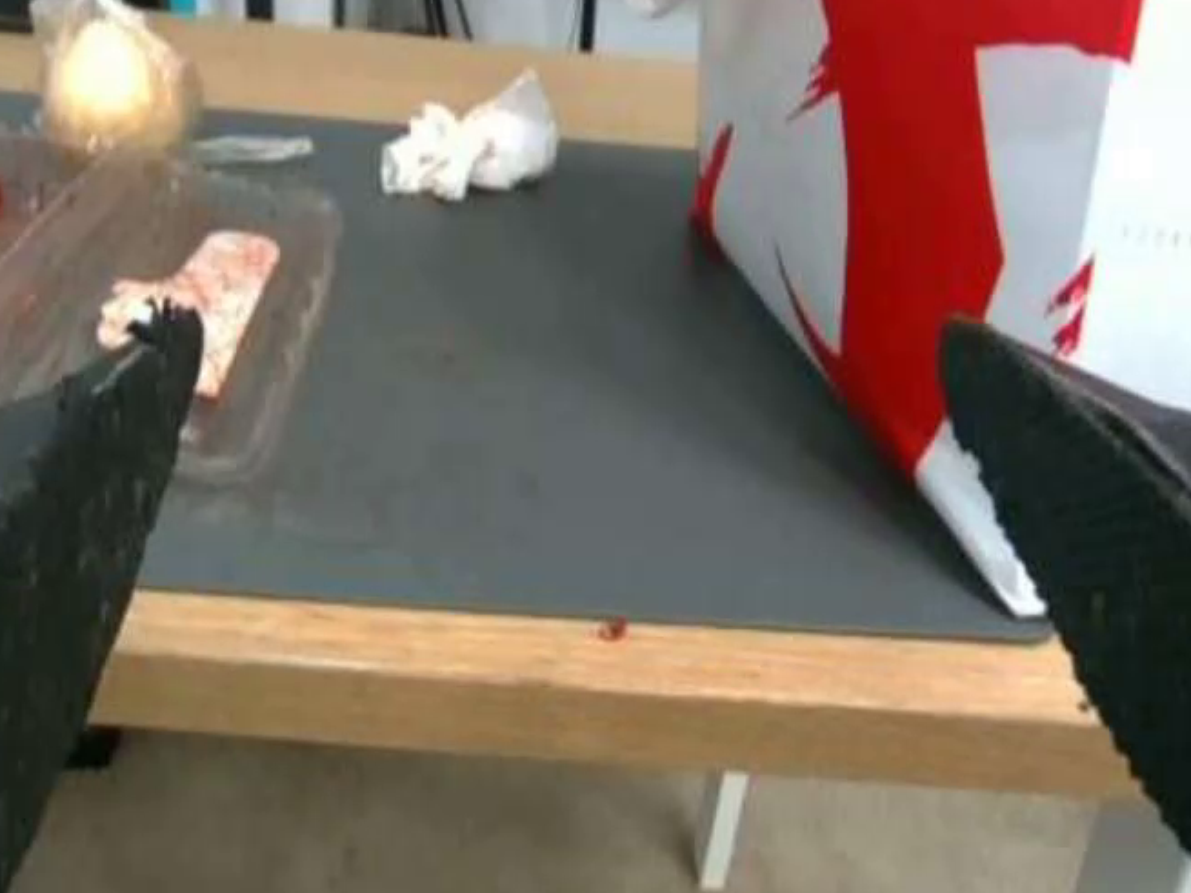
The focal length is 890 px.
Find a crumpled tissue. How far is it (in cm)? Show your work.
Position in the image: (470, 144)
Edges: (381, 174), (554, 118)
Apparent size = √((554 - 381)² + (174 - 118)²) = 182 px
True size ≈ 11.5 cm
Distance = focal length × true size / apparent size = 890 × 11.5 / 182 = 56.2 cm
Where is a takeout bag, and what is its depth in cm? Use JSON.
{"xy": [1046, 50], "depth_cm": 24.3}
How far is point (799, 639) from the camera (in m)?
0.276
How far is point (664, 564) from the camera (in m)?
0.296
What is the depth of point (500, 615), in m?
0.272
